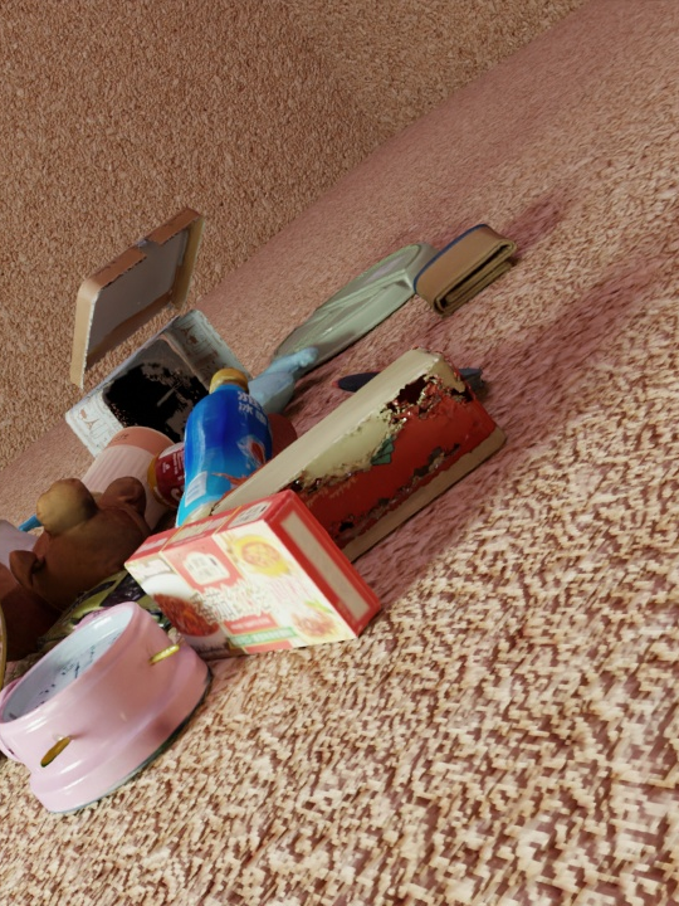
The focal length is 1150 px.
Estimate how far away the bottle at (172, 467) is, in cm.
96.3
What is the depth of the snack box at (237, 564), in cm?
60.6
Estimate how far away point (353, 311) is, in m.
1.248
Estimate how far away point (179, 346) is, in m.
1.093
